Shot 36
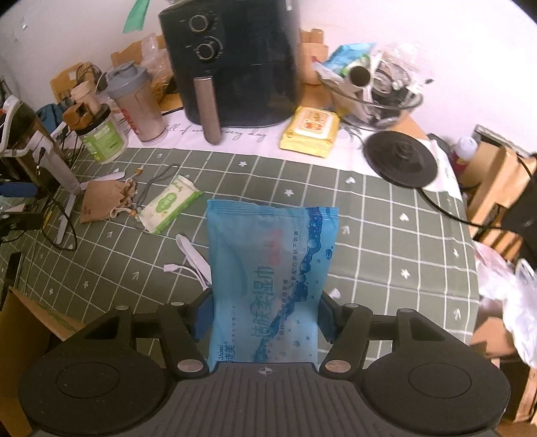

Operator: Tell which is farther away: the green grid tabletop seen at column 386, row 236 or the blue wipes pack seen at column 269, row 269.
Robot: the green grid tabletop
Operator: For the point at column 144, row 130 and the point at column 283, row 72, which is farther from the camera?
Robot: the point at column 144, row 130
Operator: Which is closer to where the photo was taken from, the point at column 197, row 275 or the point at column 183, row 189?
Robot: the point at column 197, row 275
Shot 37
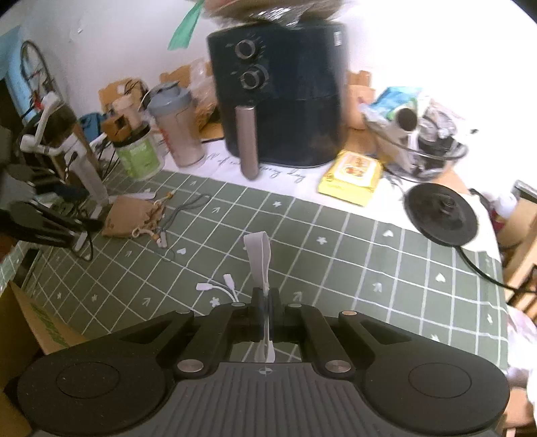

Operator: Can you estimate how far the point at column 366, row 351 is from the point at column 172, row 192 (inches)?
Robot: 19.4 inches
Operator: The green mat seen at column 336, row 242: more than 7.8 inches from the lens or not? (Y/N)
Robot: Y
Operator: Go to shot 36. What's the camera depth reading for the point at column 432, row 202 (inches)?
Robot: 13.9 inches
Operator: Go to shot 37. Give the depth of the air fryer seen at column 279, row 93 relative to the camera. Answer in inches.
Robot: 14.5 inches
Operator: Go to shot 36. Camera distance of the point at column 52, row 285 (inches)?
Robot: 14.0 inches
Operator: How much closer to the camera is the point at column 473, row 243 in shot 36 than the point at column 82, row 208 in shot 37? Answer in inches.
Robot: 5.0 inches
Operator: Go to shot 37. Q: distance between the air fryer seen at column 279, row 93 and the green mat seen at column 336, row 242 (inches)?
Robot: 10.1 inches
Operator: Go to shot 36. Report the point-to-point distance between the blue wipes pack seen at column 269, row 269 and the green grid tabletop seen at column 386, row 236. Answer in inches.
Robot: 11.2 inches
